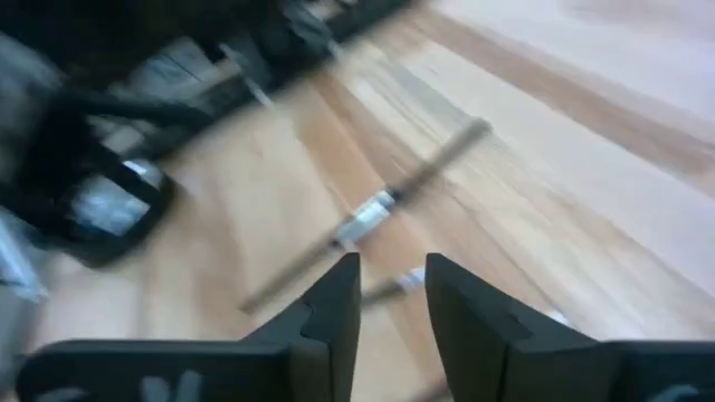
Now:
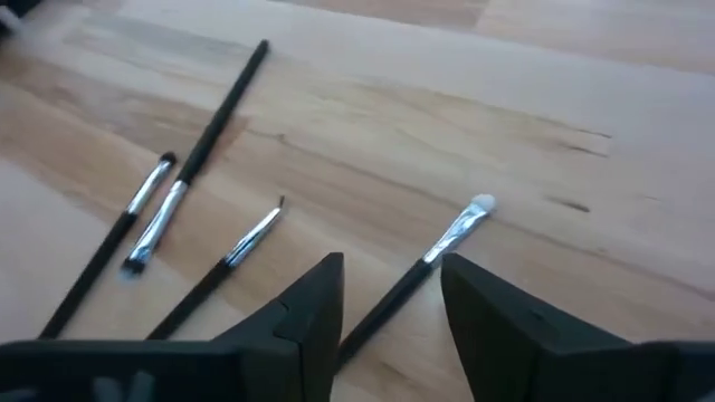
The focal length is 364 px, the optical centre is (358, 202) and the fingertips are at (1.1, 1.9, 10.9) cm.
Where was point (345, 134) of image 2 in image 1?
[519, 231]
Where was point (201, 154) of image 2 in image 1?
[402, 192]
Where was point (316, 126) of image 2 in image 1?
[501, 214]
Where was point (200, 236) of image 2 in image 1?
[392, 257]
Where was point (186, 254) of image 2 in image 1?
[380, 265]
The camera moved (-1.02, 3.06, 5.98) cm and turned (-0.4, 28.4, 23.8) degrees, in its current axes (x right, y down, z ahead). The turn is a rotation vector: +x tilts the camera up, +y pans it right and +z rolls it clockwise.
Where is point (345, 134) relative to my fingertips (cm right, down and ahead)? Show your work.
Same point in image 1: (519, 231)
Lens distortion: small
Without the rotation = (519, 231) rotated by (0.4, -28.4, -23.8) degrees = (332, 200)
Parallax in y = 200 − 134 = 66 px
Pixels from centre = 200 − 202 = -2 px
Depth = (focal length × move down − pixels from centre × move ahead) ÷ parallax = (364 × 3.06 − (-2) × 5.98) ÷ 66 = (1113.84 − (-11.96)) ÷ 66 = 1125.8 ÷ 66 = 17.1 cm
Right of the camera = (x − centre x) × depth ÷ focal length = (345 − 358) × 17.1 ÷ 364 = -0.6 cm
Down from the camera = (y − centre y) × depth ÷ focal length = (134 − 202) × 17.1 ÷ 364 = -3.2 cm
Offset = (right, down, depth) − fingertips = (-0.6, -3.2, 17.1) − (1.1, 1.9, 10.9) = (-1.7, -5.1, 6.2) cm
Between the fingers? no
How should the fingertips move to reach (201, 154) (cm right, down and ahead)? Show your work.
Same point in image 1: (402, 192)
Lens distortion: small
Without the rotation = (402, 192) rotated by (0.4, -28.4, -23.8) degrees = (211, 210)
Parallax in y = 210 − 154 = 56 px
Pixels from centre = 210 − 202 = 8 px
Depth = (focal length × move down − pixels from centre × move ahead) ÷ parallax = (364 × 3.06 − 8 × 5.98) ÷ 56 = (1113.84 − 47.84) ÷ 56 = 1066 ÷ 56 = 19.0 cm
Right of the camera = (x − centre x) × depth ÷ focal length = (201 − 358) × 19.0 ÷ 364 = -8.2 cm
Down from the camera = (y − centre y) × depth ÷ focal length = (154 − 202) × 19.0 ÷ 364 = -2.5 cm
Offset = (right, down, depth) − fingertips = (-8.2, -2.5, 19.0) − (1.1, 1.9, 10.9) = (-9.3, -4.4, 8.1) cm
Between the fingers? no
